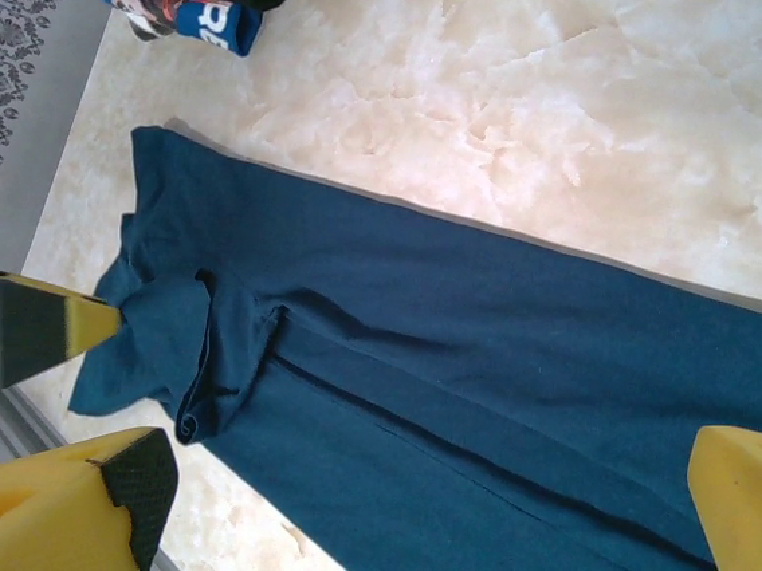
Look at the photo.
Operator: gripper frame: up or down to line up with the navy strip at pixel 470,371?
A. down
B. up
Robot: A
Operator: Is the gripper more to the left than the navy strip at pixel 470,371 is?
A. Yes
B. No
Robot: A
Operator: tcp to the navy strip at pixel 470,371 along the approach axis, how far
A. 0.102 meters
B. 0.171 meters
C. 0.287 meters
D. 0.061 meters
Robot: B
